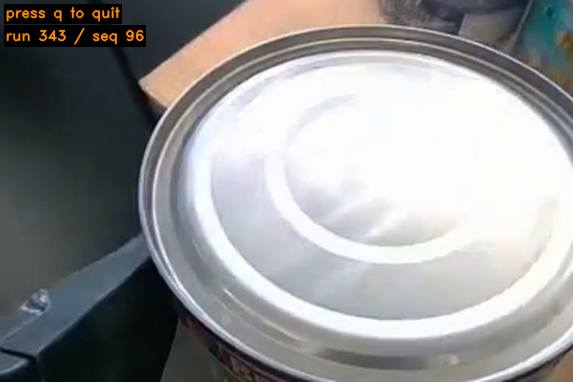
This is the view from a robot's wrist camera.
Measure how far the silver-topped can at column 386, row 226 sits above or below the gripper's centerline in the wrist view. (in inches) up: 0.6 inches
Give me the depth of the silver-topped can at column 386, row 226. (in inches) 3.5 inches
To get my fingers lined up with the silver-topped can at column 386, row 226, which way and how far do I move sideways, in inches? left: 0.1 inches
